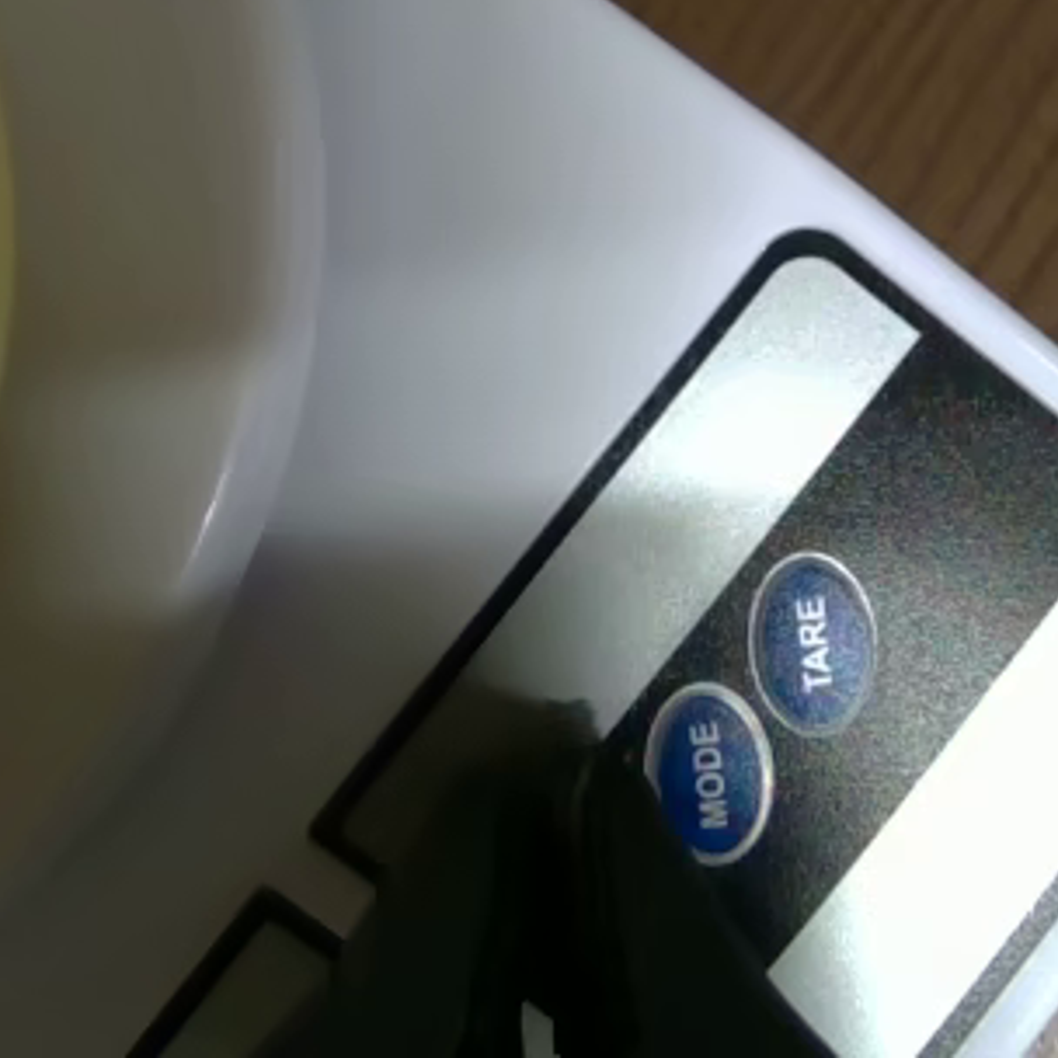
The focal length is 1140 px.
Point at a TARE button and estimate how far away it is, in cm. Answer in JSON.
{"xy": [809, 610], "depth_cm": 9.6}
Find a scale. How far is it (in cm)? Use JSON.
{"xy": [718, 488], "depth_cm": 9.7}
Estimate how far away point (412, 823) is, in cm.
9.5
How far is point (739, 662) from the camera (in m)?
0.10
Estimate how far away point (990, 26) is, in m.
0.12
